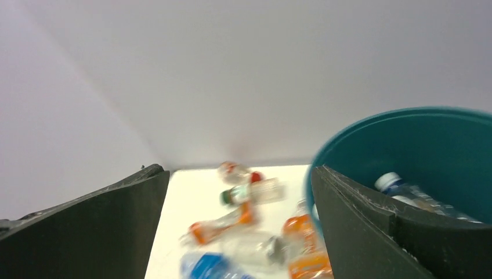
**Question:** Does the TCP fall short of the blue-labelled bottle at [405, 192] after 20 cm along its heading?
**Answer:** nope

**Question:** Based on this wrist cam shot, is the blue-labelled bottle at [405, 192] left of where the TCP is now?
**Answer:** nope

